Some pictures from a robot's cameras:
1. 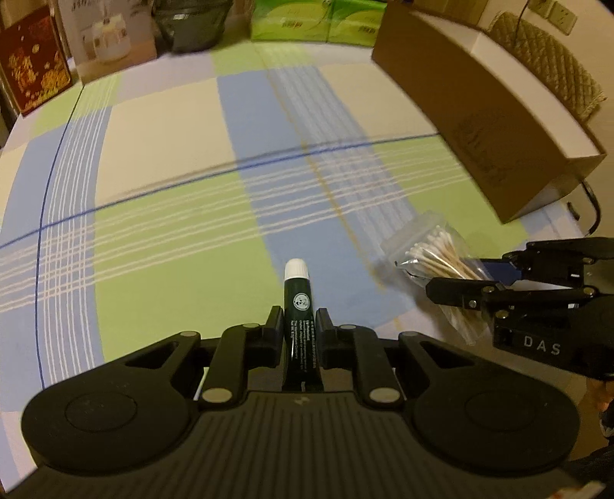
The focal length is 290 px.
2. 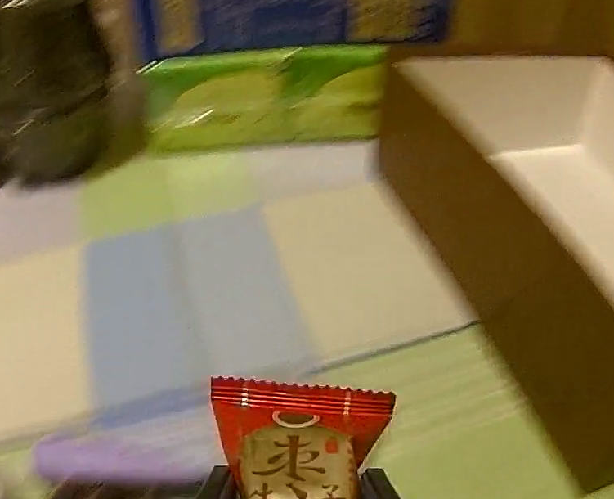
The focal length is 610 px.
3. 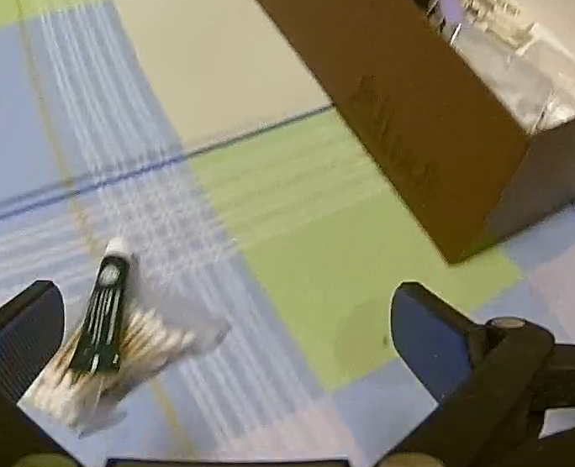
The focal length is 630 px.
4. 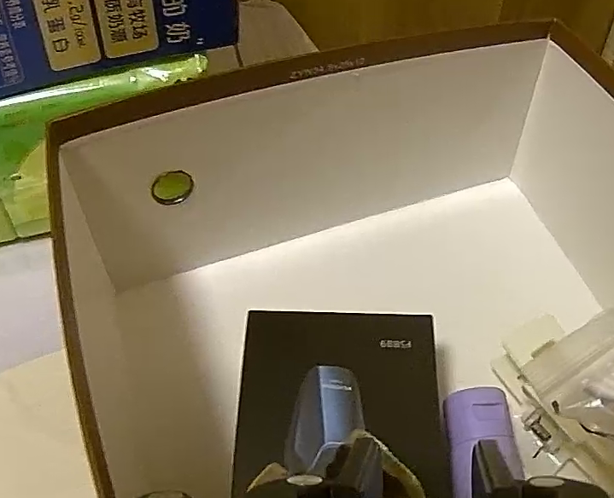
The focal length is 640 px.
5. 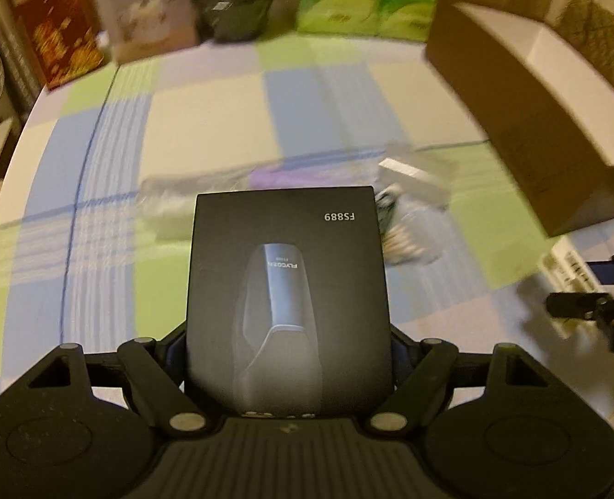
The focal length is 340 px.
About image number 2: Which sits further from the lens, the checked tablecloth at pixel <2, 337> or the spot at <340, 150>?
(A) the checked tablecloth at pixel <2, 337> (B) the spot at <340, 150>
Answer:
B
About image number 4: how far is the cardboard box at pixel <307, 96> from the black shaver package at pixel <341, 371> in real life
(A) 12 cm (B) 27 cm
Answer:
A
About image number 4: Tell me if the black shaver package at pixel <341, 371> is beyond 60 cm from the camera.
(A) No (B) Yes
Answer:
A
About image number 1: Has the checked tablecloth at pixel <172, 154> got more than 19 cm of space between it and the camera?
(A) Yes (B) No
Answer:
A
